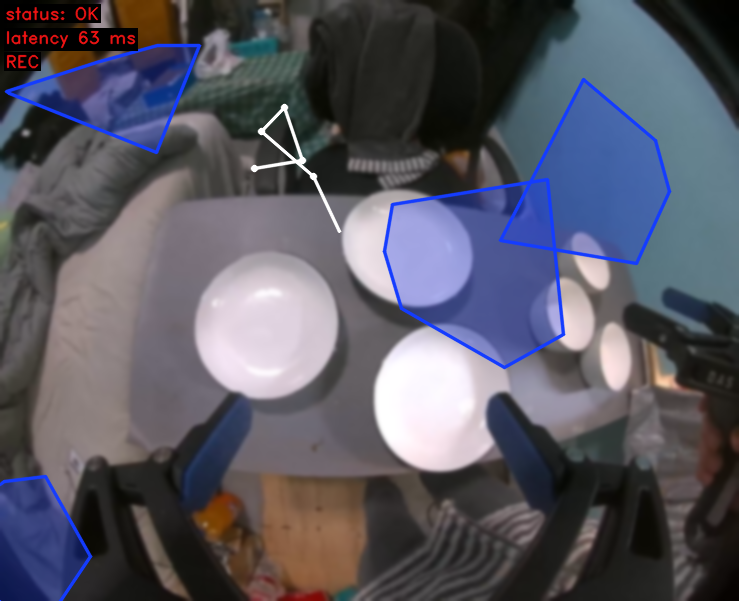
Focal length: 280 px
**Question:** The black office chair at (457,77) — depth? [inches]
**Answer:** 20.3 inches

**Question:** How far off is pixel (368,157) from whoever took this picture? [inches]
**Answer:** 27.7 inches

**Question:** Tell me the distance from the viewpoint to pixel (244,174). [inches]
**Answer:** 44.0 inches

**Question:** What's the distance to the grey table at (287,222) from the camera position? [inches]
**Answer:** 15.2 inches

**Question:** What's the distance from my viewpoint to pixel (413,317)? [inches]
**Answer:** 14.4 inches

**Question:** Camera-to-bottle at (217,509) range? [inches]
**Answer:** 26.6 inches

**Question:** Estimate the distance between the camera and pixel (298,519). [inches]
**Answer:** 33.0 inches

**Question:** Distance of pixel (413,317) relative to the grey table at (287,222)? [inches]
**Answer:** 8.7 inches

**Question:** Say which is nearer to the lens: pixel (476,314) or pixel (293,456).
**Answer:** pixel (293,456)

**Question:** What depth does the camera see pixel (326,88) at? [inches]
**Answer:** 21.6 inches

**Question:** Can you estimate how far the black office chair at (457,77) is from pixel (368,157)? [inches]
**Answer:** 13.4 inches

